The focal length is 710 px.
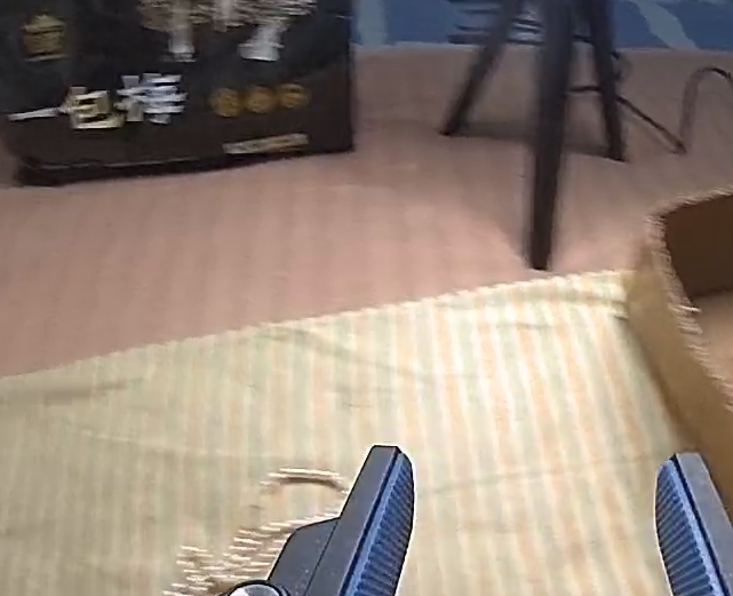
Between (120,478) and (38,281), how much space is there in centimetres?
14.3

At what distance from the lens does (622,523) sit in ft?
0.833

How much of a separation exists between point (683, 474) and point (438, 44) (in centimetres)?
52.2

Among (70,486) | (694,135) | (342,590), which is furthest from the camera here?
(694,135)

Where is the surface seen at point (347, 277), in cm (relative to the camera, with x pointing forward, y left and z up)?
(36.1, 1.0, 1.0)

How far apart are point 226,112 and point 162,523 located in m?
0.238

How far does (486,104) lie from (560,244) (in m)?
0.149

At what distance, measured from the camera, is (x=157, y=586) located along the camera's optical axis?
24.8cm

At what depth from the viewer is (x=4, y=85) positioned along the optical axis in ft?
1.239

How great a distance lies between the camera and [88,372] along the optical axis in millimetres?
318

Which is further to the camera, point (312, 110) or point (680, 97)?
point (680, 97)

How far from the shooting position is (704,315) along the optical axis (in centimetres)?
31.8

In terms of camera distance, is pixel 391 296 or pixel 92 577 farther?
pixel 391 296

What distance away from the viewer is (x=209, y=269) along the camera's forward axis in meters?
0.369

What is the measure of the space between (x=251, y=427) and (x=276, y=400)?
1.7 centimetres

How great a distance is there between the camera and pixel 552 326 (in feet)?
1.071

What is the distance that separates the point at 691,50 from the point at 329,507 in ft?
1.624

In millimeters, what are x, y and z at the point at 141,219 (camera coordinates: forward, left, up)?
(400, 134, 45)

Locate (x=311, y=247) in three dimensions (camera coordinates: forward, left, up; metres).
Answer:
(0.377, 0.030, 0.027)

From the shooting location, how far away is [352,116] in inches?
16.47

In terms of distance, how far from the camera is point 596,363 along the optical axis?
1.017 feet

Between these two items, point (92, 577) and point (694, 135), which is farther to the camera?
point (694, 135)

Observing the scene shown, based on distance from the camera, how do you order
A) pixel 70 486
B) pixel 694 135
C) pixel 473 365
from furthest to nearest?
pixel 694 135 > pixel 473 365 > pixel 70 486
